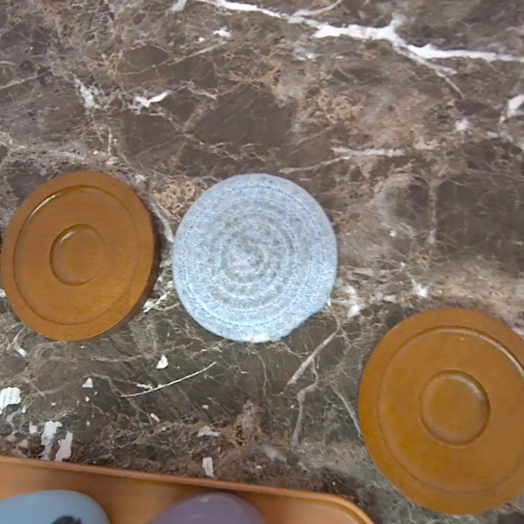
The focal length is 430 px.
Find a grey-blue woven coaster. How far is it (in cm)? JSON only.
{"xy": [254, 249], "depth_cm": 27.7}
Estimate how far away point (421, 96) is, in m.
0.28
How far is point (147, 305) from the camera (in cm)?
28.7
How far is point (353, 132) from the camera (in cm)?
28.7
